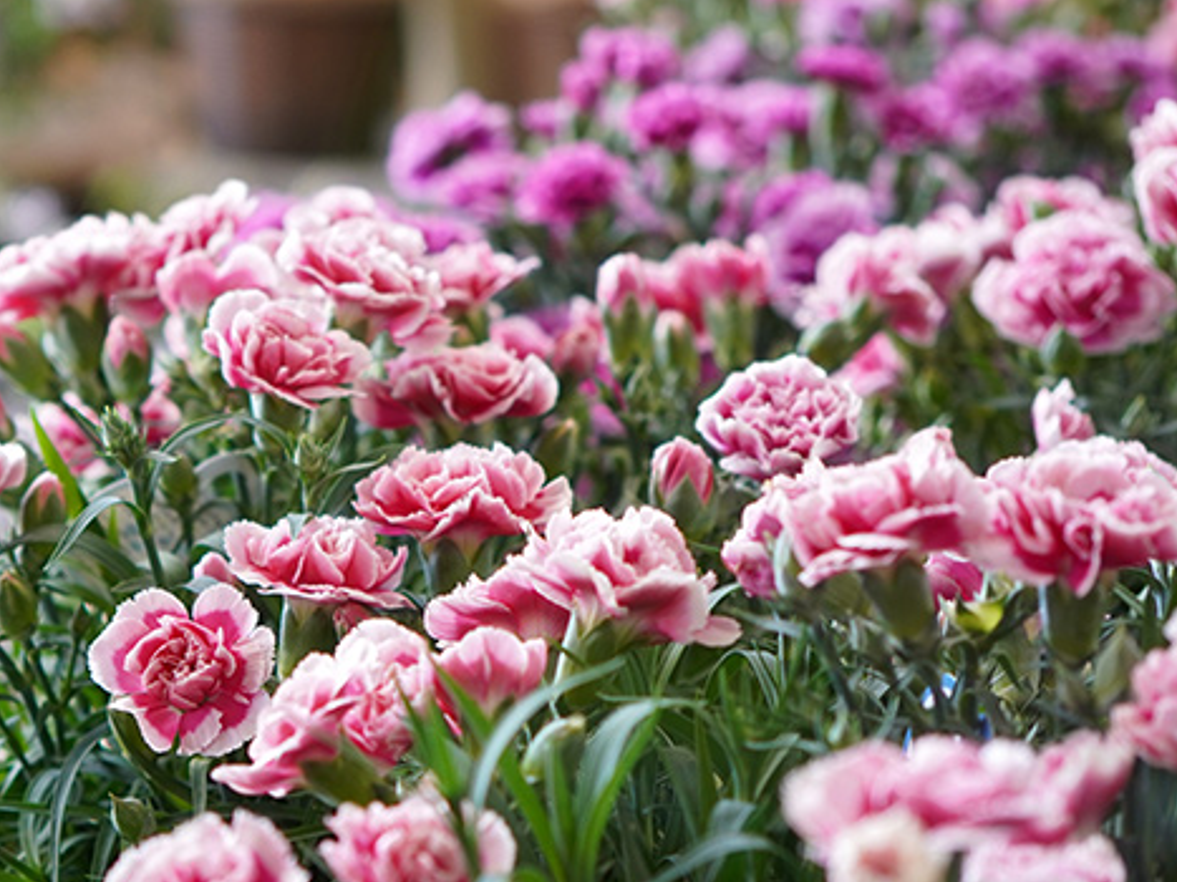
How far would I have to move to get from point (704, 132) to the magenta carnation flower at (1090, 512) in a straight line, in mm? Number only. 503
How far does point (704, 132) lie from the point of view of this shot, in mm? Number only. 1121
Please give distance of point (1037, 273) from the purple flower in background at (807, 225). (Unit: mm) Number only. 171
What's farther from the viewpoint: the magenta carnation flower at (1090, 512) or the purple flower in background at (807, 225)? purple flower in background
Could you estimate how far point (1037, 273) is from the camera, in mm? Number only. 878
Which of the two, point (979, 94) or point (1150, 270), is further from the camera? point (979, 94)
